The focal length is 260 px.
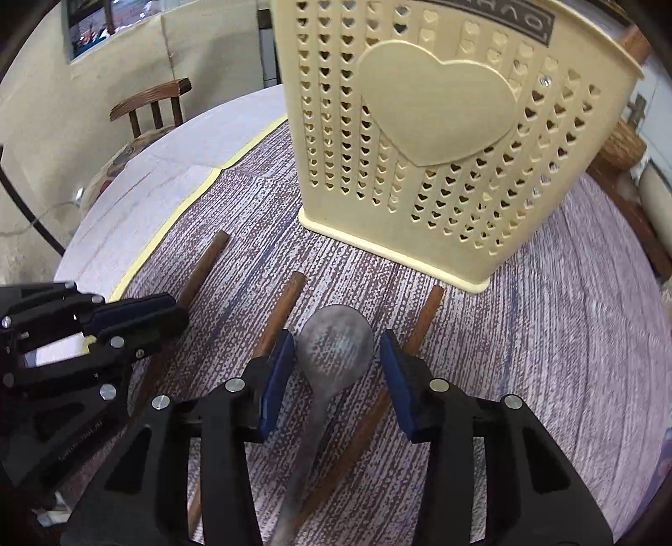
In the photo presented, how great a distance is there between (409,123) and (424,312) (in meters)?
0.096

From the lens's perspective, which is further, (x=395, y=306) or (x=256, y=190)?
(x=256, y=190)

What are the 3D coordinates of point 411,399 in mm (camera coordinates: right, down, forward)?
(23, 41, 72)

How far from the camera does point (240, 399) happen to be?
7.0 centimetres

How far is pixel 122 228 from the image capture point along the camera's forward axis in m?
0.166

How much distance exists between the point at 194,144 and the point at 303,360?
25.5 centimetres

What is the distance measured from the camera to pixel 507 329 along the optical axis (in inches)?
5.09

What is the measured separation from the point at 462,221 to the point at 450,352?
68 mm

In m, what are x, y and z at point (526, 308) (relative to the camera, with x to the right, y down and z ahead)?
(0.126, 0.025, 0.136)

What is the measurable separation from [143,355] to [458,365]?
156 millimetres

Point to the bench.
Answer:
(567, 336)

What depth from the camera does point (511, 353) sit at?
4.78 inches

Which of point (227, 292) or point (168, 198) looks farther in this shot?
point (168, 198)

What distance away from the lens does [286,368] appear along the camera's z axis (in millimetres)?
98

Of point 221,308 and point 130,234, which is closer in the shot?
point 221,308

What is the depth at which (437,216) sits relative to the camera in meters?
0.115

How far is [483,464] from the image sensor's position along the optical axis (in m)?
0.089

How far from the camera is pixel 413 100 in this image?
0.238 feet

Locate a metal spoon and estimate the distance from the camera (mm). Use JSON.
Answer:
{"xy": [336, 349], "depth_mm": 120}
